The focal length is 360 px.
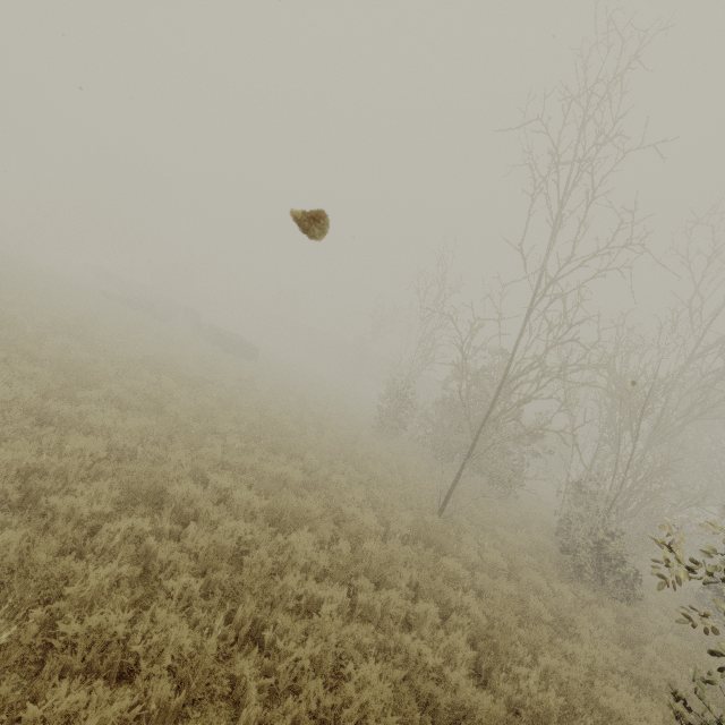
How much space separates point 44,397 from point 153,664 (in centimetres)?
710

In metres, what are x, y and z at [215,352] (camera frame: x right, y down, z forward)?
(-9.10, -0.60, 22.48)

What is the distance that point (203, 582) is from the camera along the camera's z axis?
4.60 metres

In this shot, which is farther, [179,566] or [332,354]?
[332,354]

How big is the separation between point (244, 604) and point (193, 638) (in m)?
1.07

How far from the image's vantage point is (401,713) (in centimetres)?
418

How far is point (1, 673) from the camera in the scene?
313 cm

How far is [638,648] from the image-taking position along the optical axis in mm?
8500

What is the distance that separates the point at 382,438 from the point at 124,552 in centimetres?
1612

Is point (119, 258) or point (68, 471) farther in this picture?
point (119, 258)

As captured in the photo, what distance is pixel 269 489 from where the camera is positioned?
24.9 feet

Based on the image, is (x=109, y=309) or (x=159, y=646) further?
(x=109, y=309)

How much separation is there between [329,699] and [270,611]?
1.17m

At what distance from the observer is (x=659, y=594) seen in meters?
12.7

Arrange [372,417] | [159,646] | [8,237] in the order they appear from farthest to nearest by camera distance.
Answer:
1. [8,237]
2. [372,417]
3. [159,646]

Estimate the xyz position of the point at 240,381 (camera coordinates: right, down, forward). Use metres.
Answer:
(-5.83, 0.90, 17.36)

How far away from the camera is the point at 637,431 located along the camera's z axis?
1155 cm

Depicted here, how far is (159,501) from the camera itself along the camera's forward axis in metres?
6.52

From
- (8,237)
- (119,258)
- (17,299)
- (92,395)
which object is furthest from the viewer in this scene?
(119,258)

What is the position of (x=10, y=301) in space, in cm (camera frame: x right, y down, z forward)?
(-1372, -236, 1414)

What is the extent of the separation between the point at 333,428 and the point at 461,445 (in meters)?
7.17

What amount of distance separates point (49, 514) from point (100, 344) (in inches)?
401
